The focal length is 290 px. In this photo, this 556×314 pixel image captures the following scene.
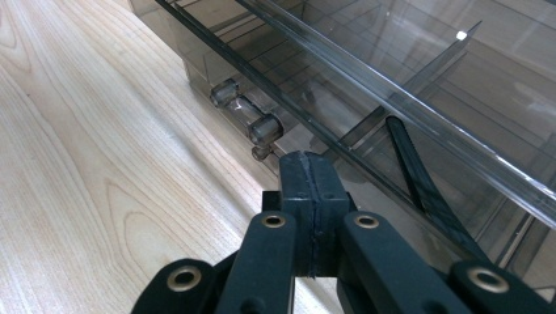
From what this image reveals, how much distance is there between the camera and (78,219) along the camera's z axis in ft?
0.589

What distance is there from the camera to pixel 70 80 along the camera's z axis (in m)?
0.240

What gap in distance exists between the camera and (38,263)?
166mm

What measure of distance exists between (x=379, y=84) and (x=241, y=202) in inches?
4.72

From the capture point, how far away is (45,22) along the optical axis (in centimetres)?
27.7

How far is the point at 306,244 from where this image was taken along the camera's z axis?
7.9 centimetres

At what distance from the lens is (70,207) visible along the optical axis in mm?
183

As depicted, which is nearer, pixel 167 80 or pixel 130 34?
pixel 167 80

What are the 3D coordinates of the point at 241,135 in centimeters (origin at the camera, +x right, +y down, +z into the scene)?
(-2.7, -1.6, 21.6)

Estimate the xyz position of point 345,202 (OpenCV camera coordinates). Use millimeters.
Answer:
(18, 12, 76)

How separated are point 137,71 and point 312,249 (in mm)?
236

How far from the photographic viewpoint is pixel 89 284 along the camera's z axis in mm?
161

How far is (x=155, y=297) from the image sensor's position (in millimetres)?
51

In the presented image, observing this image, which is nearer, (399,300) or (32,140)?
(399,300)

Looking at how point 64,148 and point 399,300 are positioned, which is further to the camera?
point 64,148

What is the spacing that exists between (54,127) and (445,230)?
259 mm

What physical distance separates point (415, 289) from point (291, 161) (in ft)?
0.179
